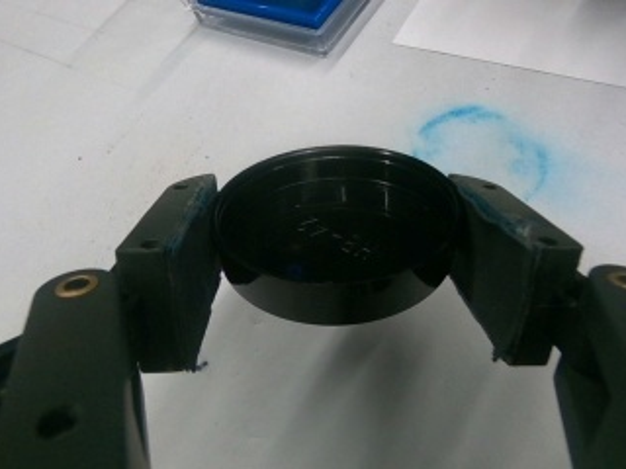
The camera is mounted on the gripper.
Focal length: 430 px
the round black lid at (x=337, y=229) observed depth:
9.6 cm
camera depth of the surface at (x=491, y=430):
11.5 cm
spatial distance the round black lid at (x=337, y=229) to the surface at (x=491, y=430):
7.2 cm
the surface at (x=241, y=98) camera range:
20.0 cm
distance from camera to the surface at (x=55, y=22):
28.4 cm
